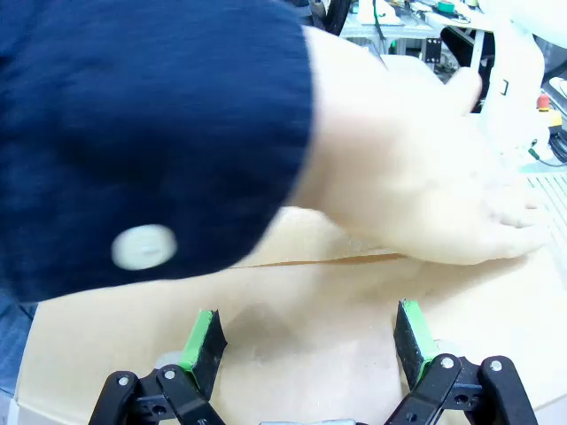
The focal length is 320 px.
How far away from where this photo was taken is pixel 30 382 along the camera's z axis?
13.6 centimetres

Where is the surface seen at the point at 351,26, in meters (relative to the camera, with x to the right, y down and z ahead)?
(0.351, -0.995, 1.444)

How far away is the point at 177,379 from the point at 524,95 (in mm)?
703

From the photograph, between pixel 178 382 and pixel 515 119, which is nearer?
pixel 178 382

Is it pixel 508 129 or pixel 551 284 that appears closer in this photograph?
pixel 551 284

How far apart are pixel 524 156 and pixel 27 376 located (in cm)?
84.0

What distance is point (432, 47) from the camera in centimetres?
138.3

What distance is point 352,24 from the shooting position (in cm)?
144.4

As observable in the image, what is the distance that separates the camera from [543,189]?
20.12 inches

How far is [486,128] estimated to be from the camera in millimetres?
590

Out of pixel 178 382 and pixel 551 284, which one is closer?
pixel 178 382

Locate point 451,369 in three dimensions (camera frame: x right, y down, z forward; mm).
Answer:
(53, 48, 84)

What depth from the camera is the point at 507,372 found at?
0.249 ft

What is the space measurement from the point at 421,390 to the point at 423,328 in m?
0.038

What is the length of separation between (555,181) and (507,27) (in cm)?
34.4

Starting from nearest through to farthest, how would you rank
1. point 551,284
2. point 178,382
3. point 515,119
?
point 178,382
point 551,284
point 515,119

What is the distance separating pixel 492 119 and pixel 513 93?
85 millimetres

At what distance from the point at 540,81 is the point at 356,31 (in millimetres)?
1238

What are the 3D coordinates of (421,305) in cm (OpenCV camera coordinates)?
(7.5, 4.8, 15.9)

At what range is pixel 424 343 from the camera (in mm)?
103

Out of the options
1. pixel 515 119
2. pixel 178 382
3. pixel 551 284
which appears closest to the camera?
pixel 178 382

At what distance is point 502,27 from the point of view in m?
0.438

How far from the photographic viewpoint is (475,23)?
1.268 metres
